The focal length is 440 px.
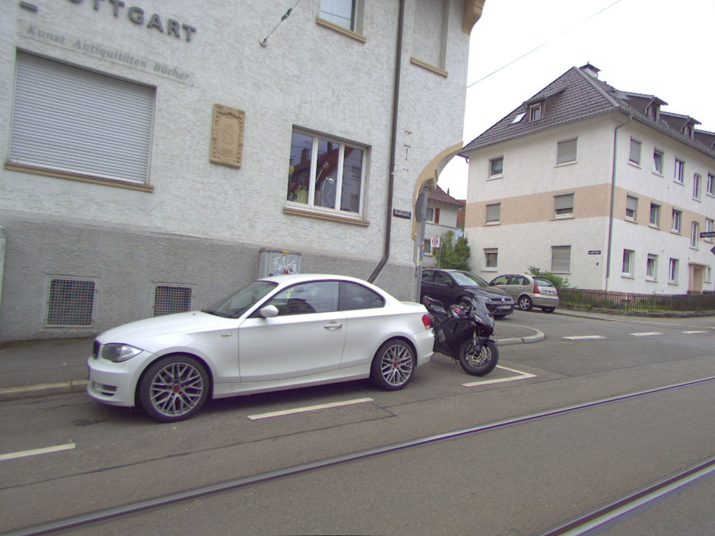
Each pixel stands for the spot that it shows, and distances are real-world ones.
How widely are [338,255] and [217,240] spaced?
105 inches

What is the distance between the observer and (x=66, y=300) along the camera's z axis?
23.4 ft

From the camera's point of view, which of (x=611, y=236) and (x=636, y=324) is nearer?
(x=636, y=324)

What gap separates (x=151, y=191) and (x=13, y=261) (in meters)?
2.31

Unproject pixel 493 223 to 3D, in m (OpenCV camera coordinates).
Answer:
(8.67, -2.76, 28.76)

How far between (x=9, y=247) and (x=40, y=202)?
79 cm

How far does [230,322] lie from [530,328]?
8.25 m

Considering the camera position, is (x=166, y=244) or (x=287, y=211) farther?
(x=287, y=211)

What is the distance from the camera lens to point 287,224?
9042mm

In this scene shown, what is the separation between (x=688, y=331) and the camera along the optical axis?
13258mm

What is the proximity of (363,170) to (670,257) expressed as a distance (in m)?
25.8

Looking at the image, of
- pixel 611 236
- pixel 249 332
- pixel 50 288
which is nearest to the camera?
pixel 249 332

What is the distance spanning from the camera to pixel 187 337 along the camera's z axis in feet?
13.9

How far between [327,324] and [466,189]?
27.5 metres

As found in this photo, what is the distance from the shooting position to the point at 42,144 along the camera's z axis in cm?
680

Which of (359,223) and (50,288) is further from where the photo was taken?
(359,223)

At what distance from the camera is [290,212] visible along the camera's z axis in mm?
9049

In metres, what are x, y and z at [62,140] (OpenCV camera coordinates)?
(-4.80, -1.99, 6.94)

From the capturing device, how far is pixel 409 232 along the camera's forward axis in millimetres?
10845

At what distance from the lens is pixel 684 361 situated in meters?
8.12

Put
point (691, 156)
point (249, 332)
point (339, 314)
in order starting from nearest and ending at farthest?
point (249, 332) < point (339, 314) < point (691, 156)

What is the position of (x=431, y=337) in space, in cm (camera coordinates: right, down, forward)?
(99, 92, 606)

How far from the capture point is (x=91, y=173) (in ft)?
22.9
